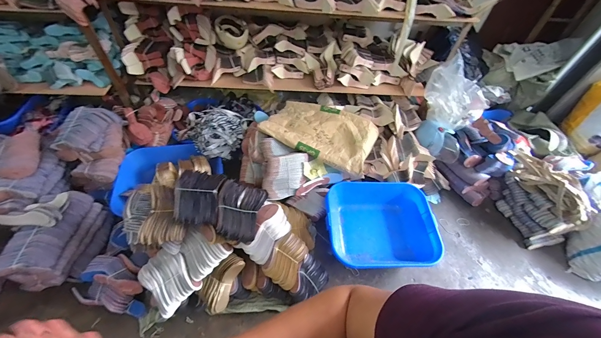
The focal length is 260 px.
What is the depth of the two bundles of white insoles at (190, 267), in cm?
114.4
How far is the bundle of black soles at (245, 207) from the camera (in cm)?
111.0
